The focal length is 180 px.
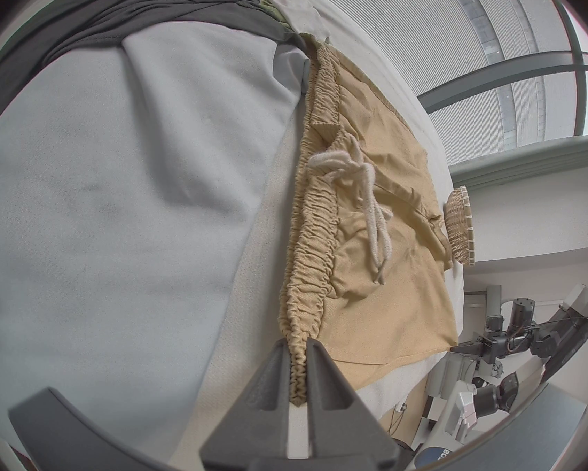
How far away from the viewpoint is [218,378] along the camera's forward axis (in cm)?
8.0

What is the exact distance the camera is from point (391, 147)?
0.234m

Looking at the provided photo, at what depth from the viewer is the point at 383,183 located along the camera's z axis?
176mm

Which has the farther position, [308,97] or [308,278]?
[308,97]

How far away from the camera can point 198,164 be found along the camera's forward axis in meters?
0.081

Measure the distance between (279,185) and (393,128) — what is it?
281 millimetres

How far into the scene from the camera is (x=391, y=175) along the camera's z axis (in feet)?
0.625

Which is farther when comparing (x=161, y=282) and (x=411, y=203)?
(x=411, y=203)

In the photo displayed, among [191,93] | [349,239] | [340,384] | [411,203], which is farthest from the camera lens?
[411,203]

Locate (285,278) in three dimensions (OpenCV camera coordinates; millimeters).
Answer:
(-4, 24, 99)

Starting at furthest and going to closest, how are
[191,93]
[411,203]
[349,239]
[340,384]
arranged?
[411,203]
[349,239]
[191,93]
[340,384]

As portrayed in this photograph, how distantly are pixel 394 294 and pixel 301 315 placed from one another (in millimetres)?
160

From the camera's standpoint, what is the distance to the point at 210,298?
8.0 cm

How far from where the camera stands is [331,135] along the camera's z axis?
13.8 centimetres

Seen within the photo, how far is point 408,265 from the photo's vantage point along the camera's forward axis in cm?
22.7

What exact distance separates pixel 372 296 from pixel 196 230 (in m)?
0.159

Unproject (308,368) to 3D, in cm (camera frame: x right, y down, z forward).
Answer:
(0.6, 5.5, 6.3)

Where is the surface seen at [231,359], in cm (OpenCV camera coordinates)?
(-3.6, 7.1, 8.7)

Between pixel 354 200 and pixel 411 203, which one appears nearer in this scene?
pixel 354 200

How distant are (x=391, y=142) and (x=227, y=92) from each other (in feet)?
0.813

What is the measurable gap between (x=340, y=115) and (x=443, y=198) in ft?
2.060

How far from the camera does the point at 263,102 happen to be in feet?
0.381

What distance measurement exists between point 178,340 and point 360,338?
14.0 centimetres
